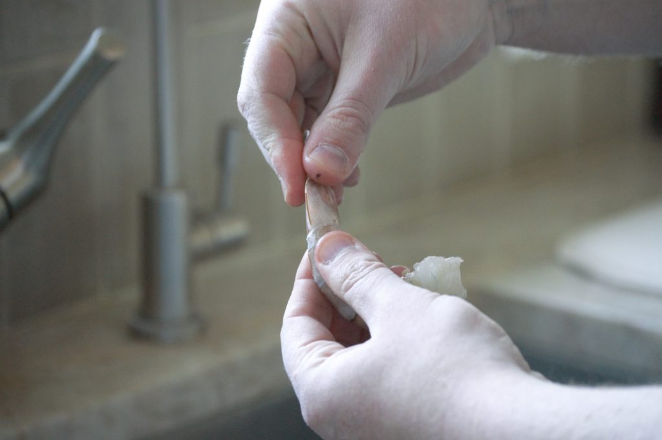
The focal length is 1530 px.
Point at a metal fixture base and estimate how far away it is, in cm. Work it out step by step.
Location: (165, 270)
Opposite edges: (165, 188), (167, 341)
Apparent size = √((167 − 165)² + (341 − 188)²) = 153 px
Actual size ≈ 10.5 cm
Depth = focal length × actual size ÷ apparent size = 1530 × 10.5 ÷ 153 = 105.0 cm
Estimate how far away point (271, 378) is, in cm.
104.5
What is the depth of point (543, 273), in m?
1.196
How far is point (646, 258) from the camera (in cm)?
115.9
